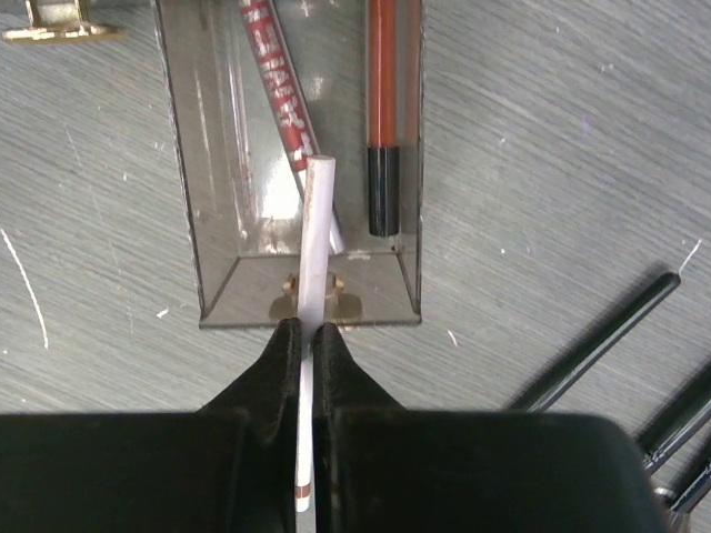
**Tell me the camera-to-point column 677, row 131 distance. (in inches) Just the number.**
8.4

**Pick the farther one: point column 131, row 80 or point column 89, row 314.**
point column 89, row 314

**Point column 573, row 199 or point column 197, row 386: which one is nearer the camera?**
point column 573, row 199

